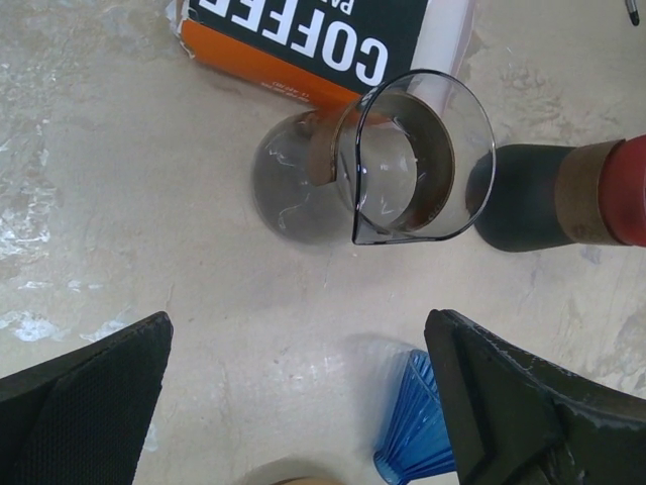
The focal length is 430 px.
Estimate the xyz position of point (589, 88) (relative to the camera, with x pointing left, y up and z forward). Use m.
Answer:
(-0.255, 0.147, 0.407)

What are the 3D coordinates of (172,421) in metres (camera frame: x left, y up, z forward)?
(0.094, -0.111, 0.269)

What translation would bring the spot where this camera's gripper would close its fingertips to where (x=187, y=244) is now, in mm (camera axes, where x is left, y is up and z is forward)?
(78, 25, 120)

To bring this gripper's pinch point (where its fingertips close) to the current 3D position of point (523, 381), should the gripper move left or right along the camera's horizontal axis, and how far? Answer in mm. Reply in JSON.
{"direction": "right", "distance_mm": 45}

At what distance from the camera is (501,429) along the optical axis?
0.091 metres

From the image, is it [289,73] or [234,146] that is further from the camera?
[234,146]

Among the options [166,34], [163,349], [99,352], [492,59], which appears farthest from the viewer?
[492,59]

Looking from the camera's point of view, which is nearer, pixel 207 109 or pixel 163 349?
pixel 163 349

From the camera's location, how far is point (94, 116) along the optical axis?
0.804ft

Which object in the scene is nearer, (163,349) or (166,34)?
(163,349)

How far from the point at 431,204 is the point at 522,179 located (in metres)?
0.136

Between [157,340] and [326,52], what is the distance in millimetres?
184

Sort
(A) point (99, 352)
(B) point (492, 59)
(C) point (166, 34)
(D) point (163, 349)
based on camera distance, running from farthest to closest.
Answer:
(B) point (492, 59) → (C) point (166, 34) → (D) point (163, 349) → (A) point (99, 352)

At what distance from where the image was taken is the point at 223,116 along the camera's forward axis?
273mm

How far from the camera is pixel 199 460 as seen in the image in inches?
10.87

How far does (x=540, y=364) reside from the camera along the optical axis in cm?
9.6

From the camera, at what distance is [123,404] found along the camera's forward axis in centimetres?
10.9

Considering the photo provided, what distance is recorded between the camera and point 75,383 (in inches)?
3.42

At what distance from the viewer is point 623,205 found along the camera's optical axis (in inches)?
9.90

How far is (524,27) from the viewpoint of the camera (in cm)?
37.1

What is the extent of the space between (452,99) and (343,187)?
0.065 m

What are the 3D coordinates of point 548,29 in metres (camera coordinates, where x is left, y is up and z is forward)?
(-0.202, 0.190, 0.382)

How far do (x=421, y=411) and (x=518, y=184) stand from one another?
180 mm

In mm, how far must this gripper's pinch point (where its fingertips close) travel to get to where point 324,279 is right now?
158

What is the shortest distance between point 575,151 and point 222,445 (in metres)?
0.308

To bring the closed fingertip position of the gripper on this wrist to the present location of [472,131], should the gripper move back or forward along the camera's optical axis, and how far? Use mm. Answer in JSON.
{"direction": "forward", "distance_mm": 51}

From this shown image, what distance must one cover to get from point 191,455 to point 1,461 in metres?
0.233
